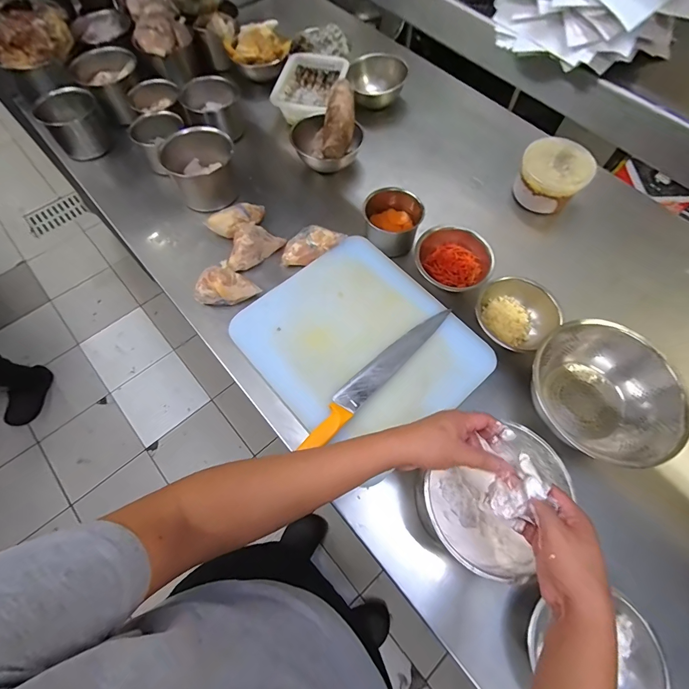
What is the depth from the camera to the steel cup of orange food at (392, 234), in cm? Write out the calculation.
Edges: (394, 187), (394, 258)
Actual size across the line of sight ≈ 14.8 cm
Size in pixels = 258 − 187 = 71 px
Focal length ≈ 360 px
Depth = focal length × actual size / size in pixels = 360 × 14.8 / 71 = 75.0 cm
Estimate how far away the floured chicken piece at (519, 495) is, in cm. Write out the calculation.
Edges: (537, 470), (496, 515)
Actual size across the line of sight ≈ 7.2 cm
Size in pixels = √((537 − 496)² + (515 − 470)²) = 61 px
Depth = focal length × actual size / size in pixels = 360 × 7.2 / 61 = 42.5 cm
